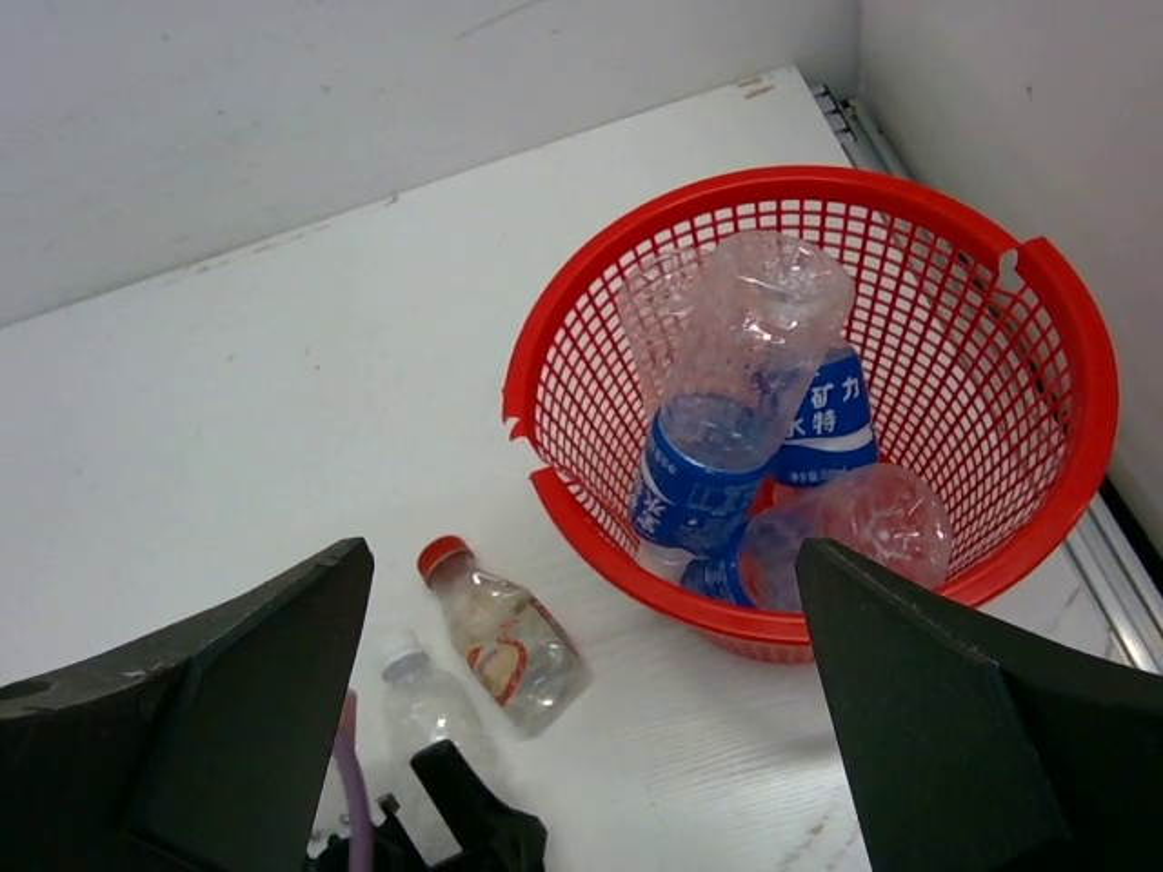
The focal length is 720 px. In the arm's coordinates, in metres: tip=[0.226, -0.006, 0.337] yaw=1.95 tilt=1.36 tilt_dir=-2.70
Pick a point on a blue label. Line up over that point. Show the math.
Blue label: at (827, 409)
Going straight down, the gripper lands at: (725, 742)
Error right in the picture ≈ 0.081 m
Error up in the picture ≈ 0.150 m
Picture right, in the arm's axes = (cos(yaw), sin(yaw)) = (cos(1.95), sin(1.95)) = (-0.370, 0.929)
Picture up, in the arm's axes = (-sin(yaw), cos(yaw)) = (-0.929, -0.370)
Move = error right × picture right + error up × picture up = 0.081 × (-0.370, 0.929) + 0.150 × (-0.929, -0.370) = (-0.169, 0.020) m
Goal = tip + move = (0.226, -0.006) + (-0.169, 0.020) = (0.057, 0.014) m
Distance to move = √((-0.169)² + 0.020²) = 0.170 m
Lined up to begin with (within 0.02 m)? 0.170 ≥ 0.02, so no
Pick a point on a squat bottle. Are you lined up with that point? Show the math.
Squat bottle: at (506, 640)
Going straight down, the gripper lands at: (725, 742)
Error right in the picture ≈ -0.131 m
Error up in the picture ≈ 0.061 m
Picture right, in the arm's axes = (cos(yaw), sin(yaw)) = (cos(1.95), sin(1.95)) = (-0.370, 0.929)
Picture up, in the arm's axes = (-sin(yaw), cos(yaw)) = (-0.929, -0.370)
Move = error right × picture right + error up × picture up = -0.131 × (-0.370, 0.929) + 0.061 × (-0.929, -0.370) = (-0.008, -0.144) m
Goal = tip + move = (0.226, -0.006) + (-0.008, -0.144) = (0.218, -0.150) m
Distance to move = √((-0.008)² + (-0.144)²) = 0.144 m
Lined up (within 0.02 m)? 0.144 ≥ 0.02, so no
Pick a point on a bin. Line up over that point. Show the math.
Bin: at (800, 182)
Going straight down, the gripper lands at: (725, 742)
Error right in the picture ≈ 0.080 m
Error up in the picture ≈ 0.237 m
Picture right, in the arm's axes = (cos(yaw), sin(yaw)) = (cos(1.95), sin(1.95)) = (-0.370, 0.929)
Picture up, in the arm's axes = (-sin(yaw), cos(yaw)) = (-0.929, -0.370)
Move = error right × picture right + error up × picture up = 0.080 × (-0.370, 0.929) + 0.237 × (-0.929, -0.370) = (-0.250, -0.013) m
Goal = tip + move = (0.226, -0.006) + (-0.250, -0.013) = (-0.024, -0.019) m
Distance to move = √((-0.250)² + (-0.013)²) = 0.250 m
Lined up to begin with (within 0.02 m)? 0.250 ≥ 0.02, so no
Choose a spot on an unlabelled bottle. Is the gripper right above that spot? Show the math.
Unlabelled bottle: at (427, 700)
Going straight down, the gripper lands at: (725, 742)
Error right in the picture ≈ -0.204 m
Error up in the picture ≈ 0.034 m
Picture right, in the arm's axes = (cos(yaw), sin(yaw)) = (cos(1.95), sin(1.95)) = (-0.370, 0.929)
Picture up, in the arm's axes = (-sin(yaw), cos(yaw)) = (-0.929, -0.370)
Move = error right × picture right + error up × picture up = -0.204 × (-0.370, 0.929) + 0.034 × (-0.929, -0.370) = (0.044, -0.202) m
Goal = tip + move = (0.226, -0.006) + (0.044, -0.202) = (0.270, -0.208) m
Distance to move = √(0.044² + (-0.202)²) = 0.207 m
Lined up (within 0.02 m)? 0.207 ≥ 0.02, so no
